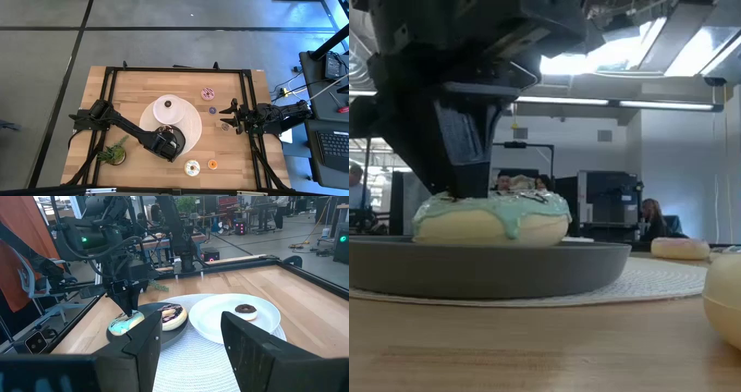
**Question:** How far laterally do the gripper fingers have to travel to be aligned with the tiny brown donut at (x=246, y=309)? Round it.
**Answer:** Maybe 15 centimeters right.

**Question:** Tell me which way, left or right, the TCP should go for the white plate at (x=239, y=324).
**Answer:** Right, I think.

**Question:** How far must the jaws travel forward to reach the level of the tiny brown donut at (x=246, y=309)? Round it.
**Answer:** Still 27 centimeters.

